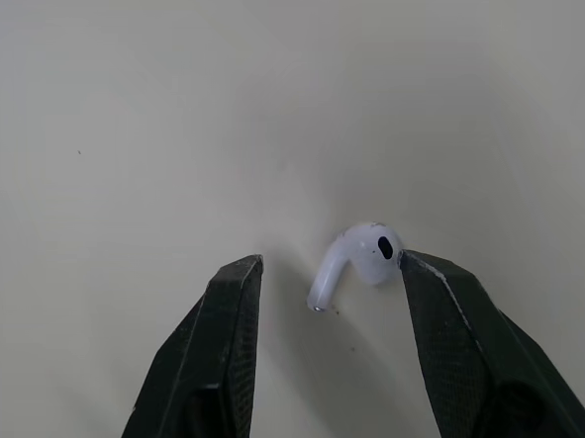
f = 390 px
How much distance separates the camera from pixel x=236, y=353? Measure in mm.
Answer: ~66 mm
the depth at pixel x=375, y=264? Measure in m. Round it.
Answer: ~0.11 m
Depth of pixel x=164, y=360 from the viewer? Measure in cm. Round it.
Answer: ~6 cm
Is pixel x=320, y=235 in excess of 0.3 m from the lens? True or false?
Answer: false
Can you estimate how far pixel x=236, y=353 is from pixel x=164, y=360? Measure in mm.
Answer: ~12 mm
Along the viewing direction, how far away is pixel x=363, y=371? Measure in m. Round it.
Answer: ~0.11 m
